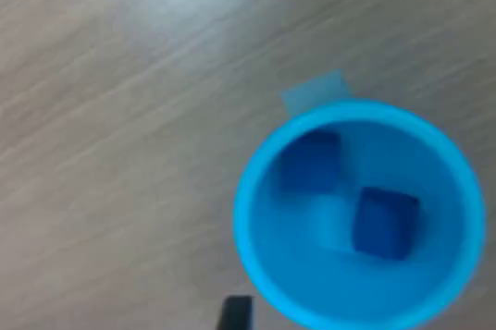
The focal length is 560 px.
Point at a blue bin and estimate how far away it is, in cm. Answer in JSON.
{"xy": [334, 288], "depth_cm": 26.2}
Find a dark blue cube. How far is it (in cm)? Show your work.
Pixel: (387, 214)
Edges: (379, 256), (393, 192)
Apparent size = sqrt((393 - 379)^2 + (256 - 192)^2) = 66 px
Physical size ≈ 3.3 cm
Distance = focal length * physical size / apparent size = 560 * 3.3 / 66 = 28.0 cm
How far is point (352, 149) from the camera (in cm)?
29.0
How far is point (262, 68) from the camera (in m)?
0.290
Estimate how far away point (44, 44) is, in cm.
29.7
